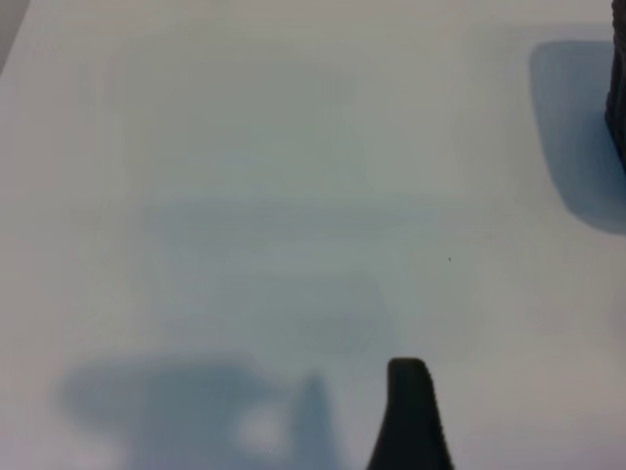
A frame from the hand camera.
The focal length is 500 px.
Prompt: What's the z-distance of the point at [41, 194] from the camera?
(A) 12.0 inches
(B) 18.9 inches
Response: (A)

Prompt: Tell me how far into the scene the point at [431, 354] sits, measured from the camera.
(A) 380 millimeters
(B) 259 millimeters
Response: (B)

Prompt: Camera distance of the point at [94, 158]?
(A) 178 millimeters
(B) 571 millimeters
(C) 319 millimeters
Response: (C)

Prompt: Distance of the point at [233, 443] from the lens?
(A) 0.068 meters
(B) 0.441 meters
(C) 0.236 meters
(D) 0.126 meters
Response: (C)

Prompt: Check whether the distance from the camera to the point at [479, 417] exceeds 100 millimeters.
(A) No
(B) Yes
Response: (B)

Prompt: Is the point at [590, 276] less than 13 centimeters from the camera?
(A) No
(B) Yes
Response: (A)

